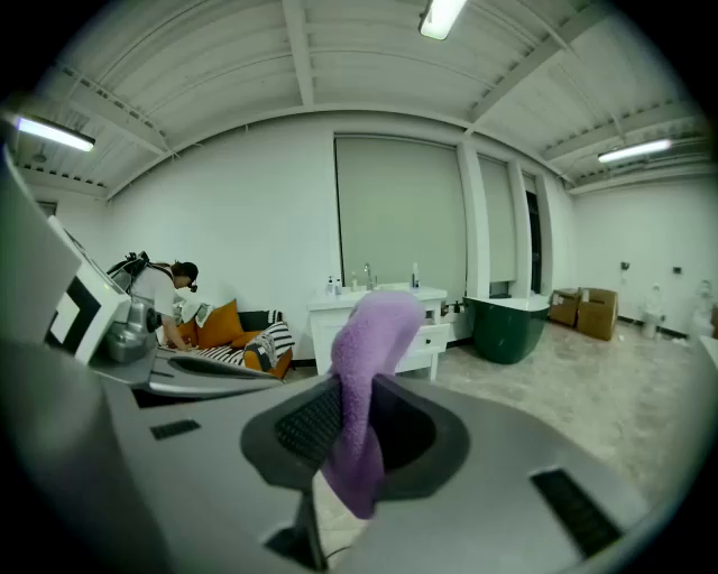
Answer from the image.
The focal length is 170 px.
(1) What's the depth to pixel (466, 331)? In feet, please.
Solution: 6.0 feet
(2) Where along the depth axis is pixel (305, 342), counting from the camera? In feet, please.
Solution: 5.4 feet
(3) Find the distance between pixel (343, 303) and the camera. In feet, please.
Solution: 3.6 feet
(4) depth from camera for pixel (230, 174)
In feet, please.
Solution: 4.4 feet
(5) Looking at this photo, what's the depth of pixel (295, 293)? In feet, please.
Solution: 5.1 feet
